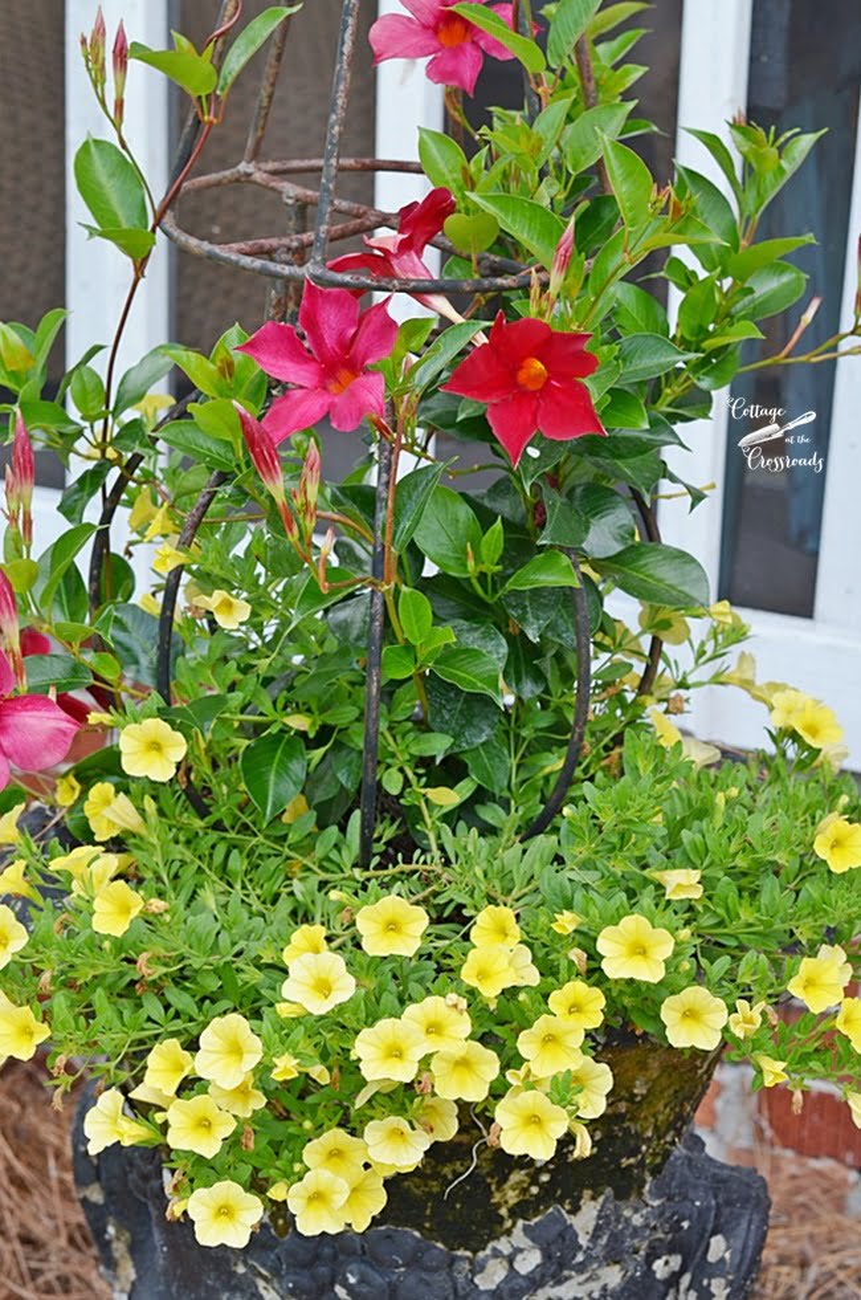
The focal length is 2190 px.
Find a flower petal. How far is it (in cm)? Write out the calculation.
Pixel: (282, 355)
Opposite edges: (252, 334), (322, 382)
Apparent size = √((322 − 252)² + (382 − 334)²) = 85 px
True size ≈ 3.5 cm
Depth = focal length × true size ÷ apparent size = 2190 × 3.5 ÷ 85 = 90.2 cm
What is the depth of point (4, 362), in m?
1.041
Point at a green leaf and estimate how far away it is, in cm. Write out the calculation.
Pixel: (658, 575)
Opposite edges: (595, 561), (708, 590)
Apparent size = √((708 − 595)² + (590 − 561)²) = 117 px
True size ≈ 5.4 cm
Depth = focal length × true size ÷ apparent size = 2190 × 5.4 ÷ 117 = 101.1 cm
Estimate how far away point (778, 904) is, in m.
0.936
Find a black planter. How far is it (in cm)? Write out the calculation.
Pixel: (408, 1263)
Opposite edges: (96, 1242), (763, 1242)
Apparent size = 763 − 96 = 667 px
True size ≈ 30.3 cm
Depth = focal length × true size ÷ apparent size = 2190 × 30.3 ÷ 667 = 99.5 cm
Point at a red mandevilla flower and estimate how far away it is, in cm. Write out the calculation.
Pixel: (325, 362)
Opposite edges: (274, 441), (379, 302)
Apparent size = √((379 − 274)² + (441 − 302)²) = 174 px
True size ≈ 7.2 cm
Depth = focal length × true size ÷ apparent size = 2190 × 7.2 ÷ 174 = 90.6 cm
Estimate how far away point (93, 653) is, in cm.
100.1
